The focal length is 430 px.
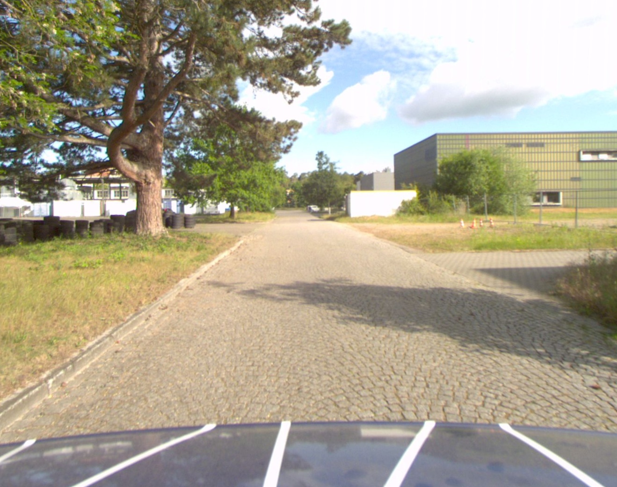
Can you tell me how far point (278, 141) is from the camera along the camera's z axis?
66.1 ft

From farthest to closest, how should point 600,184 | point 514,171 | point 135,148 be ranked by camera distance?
1. point 600,184
2. point 514,171
3. point 135,148

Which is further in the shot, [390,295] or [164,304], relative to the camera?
[390,295]

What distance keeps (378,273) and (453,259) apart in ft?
12.1

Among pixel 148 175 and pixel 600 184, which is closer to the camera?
pixel 148 175

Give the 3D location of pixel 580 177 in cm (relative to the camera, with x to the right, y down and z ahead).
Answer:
(3416, -850, 5509)

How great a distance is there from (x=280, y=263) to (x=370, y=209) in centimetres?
2945

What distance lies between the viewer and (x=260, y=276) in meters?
10.1

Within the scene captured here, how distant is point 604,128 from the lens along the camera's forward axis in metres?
54.6

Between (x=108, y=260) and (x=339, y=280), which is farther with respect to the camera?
(x=108, y=260)

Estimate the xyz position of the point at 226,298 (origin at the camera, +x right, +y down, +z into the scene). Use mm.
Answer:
(-1513, 989, 7774)

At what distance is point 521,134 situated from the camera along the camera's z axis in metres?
54.5

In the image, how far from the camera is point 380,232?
78.7 ft

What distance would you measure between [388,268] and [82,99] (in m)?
7.93

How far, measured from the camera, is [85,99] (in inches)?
256

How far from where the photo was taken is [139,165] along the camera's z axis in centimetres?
1481

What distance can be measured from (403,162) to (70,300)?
227ft

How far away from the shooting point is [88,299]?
5.76 m

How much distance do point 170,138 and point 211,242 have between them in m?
8.05

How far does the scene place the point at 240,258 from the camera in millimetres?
13558

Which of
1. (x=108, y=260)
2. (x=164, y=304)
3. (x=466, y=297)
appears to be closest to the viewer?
(x=164, y=304)

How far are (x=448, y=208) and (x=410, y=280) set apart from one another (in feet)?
103

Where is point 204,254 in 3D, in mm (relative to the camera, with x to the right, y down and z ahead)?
(-3205, 319, 12849)
